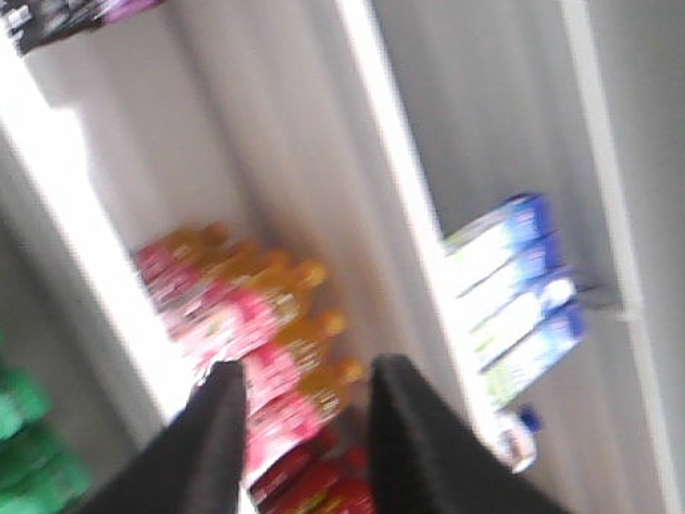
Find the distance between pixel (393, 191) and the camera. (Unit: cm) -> Its depth is about 68.3 centimetres.
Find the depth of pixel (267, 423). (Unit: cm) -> I'd estimate 76.6 centimetres.
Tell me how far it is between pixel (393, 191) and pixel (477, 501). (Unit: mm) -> They're about 593 millimetres apart.
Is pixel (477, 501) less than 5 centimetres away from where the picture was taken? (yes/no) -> No.
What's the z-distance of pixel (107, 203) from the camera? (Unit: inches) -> The camera is 35.0 inches from pixel (107, 203).
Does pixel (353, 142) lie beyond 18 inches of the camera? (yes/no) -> Yes.
